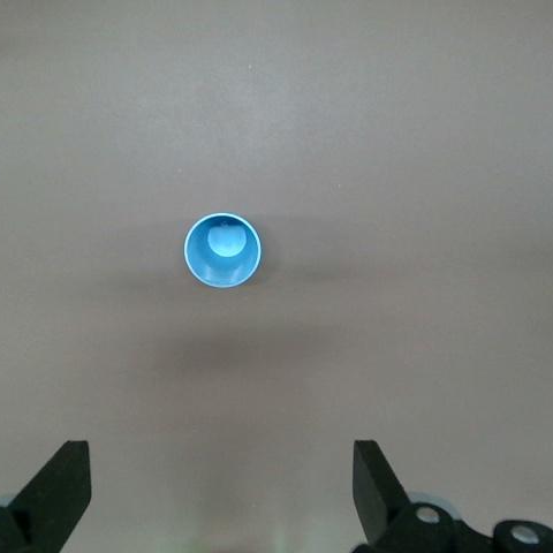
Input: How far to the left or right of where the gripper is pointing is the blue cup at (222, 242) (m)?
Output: left by 0.026 m
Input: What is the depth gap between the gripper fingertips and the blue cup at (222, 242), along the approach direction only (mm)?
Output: around 405 mm
